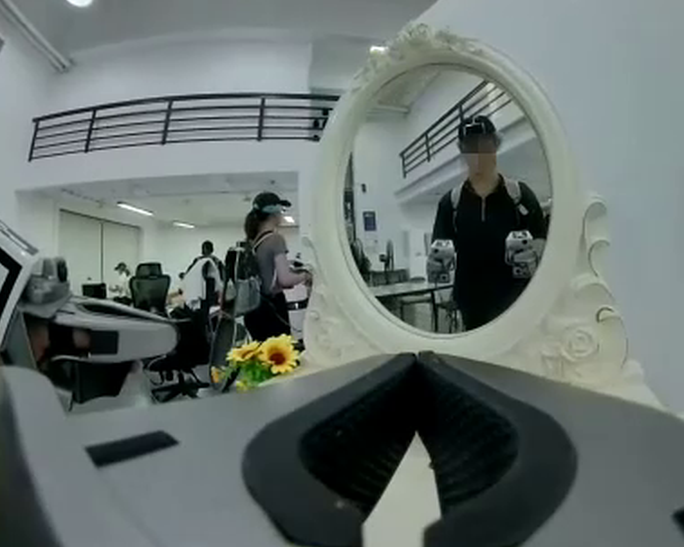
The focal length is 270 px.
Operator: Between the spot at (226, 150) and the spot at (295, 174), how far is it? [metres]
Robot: 1.033
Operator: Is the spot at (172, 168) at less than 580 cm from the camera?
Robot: Yes
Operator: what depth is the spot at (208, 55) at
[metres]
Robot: 3.579
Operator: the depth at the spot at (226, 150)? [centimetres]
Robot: 358.4
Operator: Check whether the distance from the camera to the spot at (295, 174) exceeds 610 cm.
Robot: No
